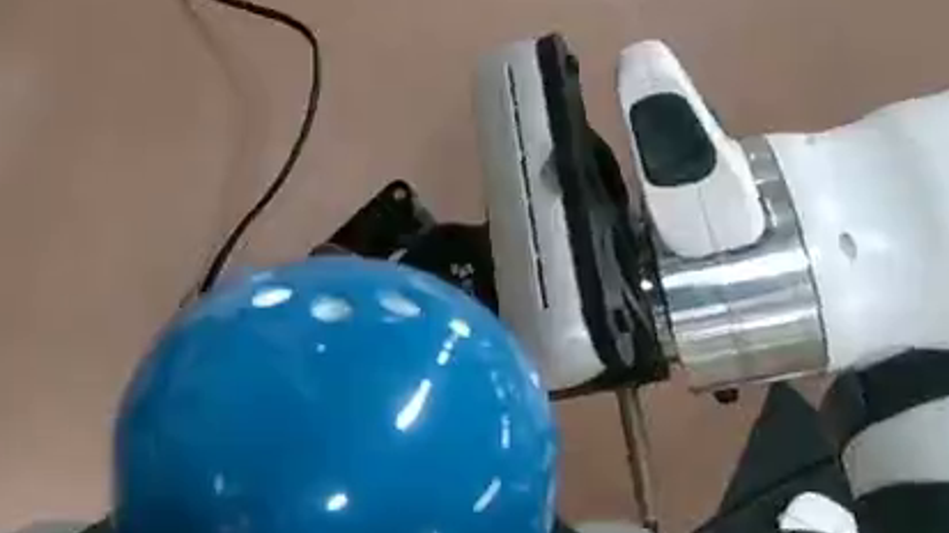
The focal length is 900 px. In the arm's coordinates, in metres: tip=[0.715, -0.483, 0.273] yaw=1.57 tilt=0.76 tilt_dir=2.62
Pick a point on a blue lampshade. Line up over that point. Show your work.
Blue lampshade: pixel (334, 451)
Where the gripper would land: (357, 462)
Gap right in the picture ≈ -0.024 m
Gap up in the picture ≈ -0.011 m
Picture right, in the arm's axes = (cos(yaw), sin(yaw)) = (cos(1.57), sin(1.57)) = (0.001, 1.000)
Picture up, in the arm's axes = (-sin(yaw), cos(yaw)) = (-1.000, 0.001)
Move = gap right × picture right + gap up × picture up = -0.024 × (0.001, 1.000) + (-0.011) × (-1.000, 0.001) = (0.011, -0.024) m
New position = tip + move = (0.715, -0.483) + (0.011, -0.024) = (0.726, -0.507) m
Length of the move = √(0.011² + (-0.024)²) = 0.026 m
Lined up before moving (within 0.02 m)? 0.026 ≥ 0.02, so no
